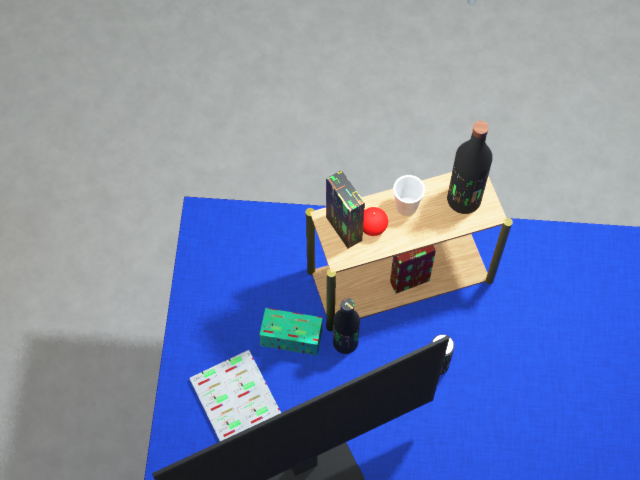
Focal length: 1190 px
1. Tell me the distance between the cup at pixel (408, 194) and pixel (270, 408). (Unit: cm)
59 centimetres.
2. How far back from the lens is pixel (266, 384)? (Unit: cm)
275 centimetres.
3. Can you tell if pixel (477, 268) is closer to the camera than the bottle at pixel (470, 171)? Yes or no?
No.
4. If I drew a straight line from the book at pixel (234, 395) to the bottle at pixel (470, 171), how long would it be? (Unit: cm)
77 centimetres.
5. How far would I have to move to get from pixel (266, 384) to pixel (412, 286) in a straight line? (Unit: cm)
42 centimetres.
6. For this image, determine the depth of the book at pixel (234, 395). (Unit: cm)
273 centimetres.
